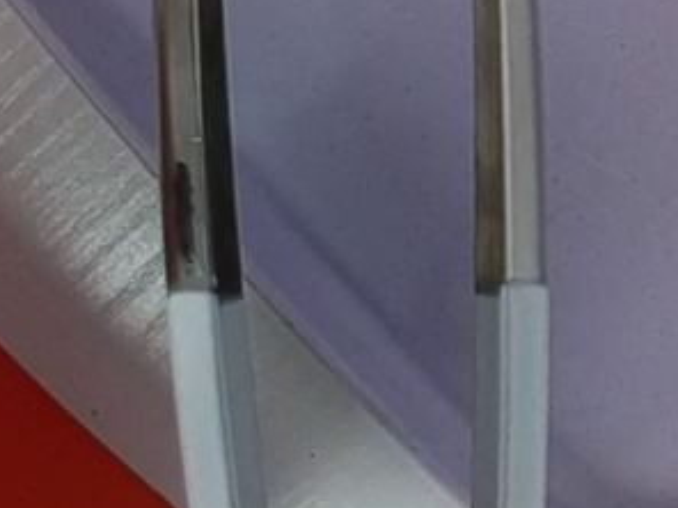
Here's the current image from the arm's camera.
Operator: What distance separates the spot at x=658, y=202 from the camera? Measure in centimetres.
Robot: Approx. 13.4 centimetres
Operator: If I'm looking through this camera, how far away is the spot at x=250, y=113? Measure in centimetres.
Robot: Approx. 12.8 centimetres
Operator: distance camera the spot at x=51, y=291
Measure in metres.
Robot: Approx. 0.137 metres
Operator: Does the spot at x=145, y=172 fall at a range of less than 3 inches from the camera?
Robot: No
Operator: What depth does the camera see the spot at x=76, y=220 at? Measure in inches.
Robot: Approx. 5.3 inches
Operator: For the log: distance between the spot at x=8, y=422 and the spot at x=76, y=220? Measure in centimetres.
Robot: Approx. 3.7 centimetres
